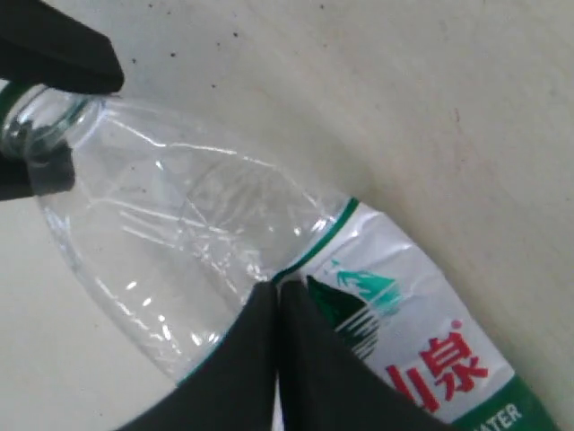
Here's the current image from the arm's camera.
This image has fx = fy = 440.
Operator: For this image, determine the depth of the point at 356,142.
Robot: About 10.5 centimeters.
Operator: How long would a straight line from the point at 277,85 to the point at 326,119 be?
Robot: About 1.6 centimeters.
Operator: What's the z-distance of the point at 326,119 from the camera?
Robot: About 10.7 centimeters.
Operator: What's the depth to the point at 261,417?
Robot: About 6.1 centimeters.
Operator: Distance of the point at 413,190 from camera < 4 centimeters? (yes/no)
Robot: No.
